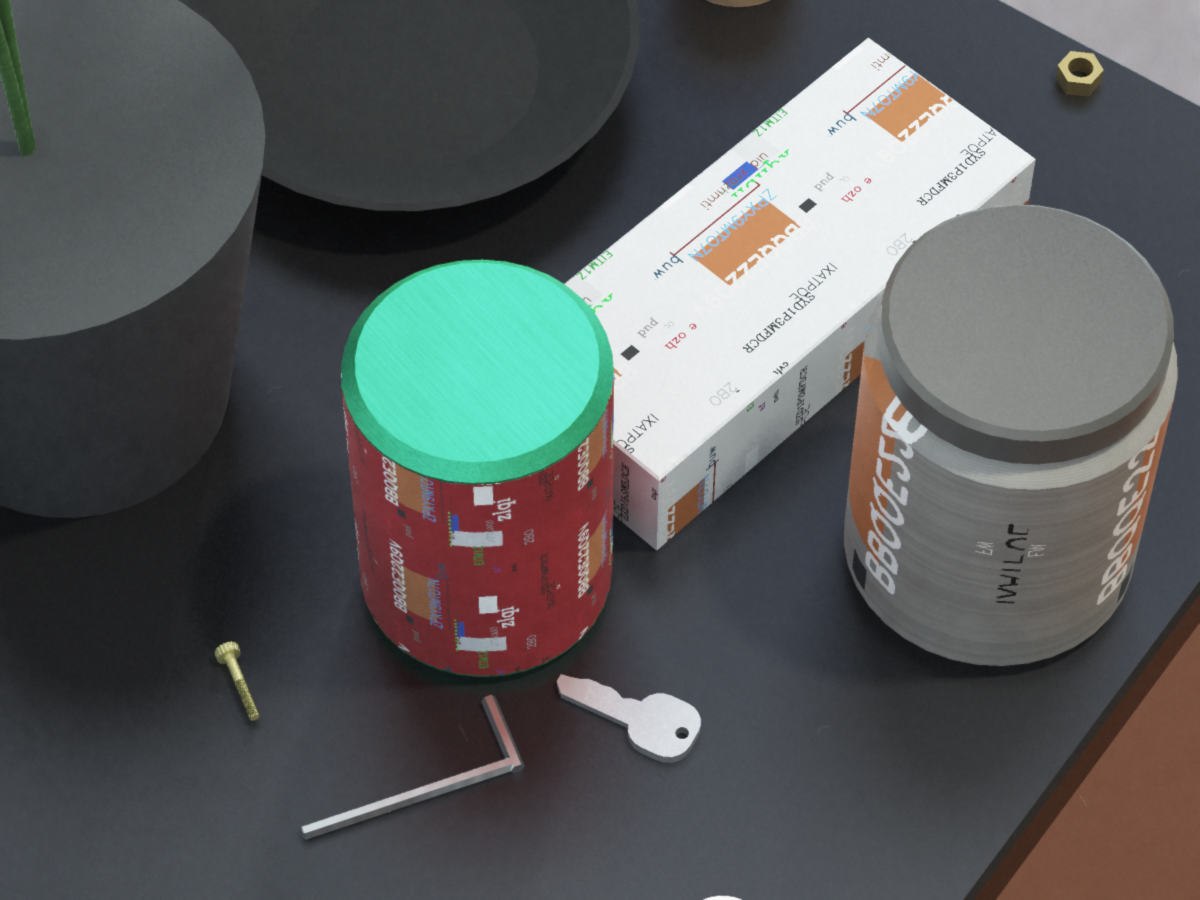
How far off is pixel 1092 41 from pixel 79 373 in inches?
32.13

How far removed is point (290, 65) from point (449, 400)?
0.239m

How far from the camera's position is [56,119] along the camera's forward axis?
100.1cm

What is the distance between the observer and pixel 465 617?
1.007m

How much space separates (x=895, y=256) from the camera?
3.528ft

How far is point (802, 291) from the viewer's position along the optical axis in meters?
1.068

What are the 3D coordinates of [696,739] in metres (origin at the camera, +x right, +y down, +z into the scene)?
(0.028, 0.083, 1.027)

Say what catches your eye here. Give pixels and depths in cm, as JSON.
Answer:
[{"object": "nut", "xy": [1082, 65], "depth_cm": 116.4}, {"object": "can", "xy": [481, 465], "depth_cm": 94.9}]

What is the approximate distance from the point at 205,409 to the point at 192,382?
0.028 metres

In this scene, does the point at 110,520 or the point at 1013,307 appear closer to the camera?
the point at 1013,307

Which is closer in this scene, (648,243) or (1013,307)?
(1013,307)

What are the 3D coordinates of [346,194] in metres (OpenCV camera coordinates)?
(-0.079, -0.079, 1.109)

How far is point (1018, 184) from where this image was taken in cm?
109.9

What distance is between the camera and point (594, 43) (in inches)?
45.35

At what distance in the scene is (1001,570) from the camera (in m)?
0.992

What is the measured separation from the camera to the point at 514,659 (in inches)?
40.47

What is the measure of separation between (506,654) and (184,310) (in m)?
0.137
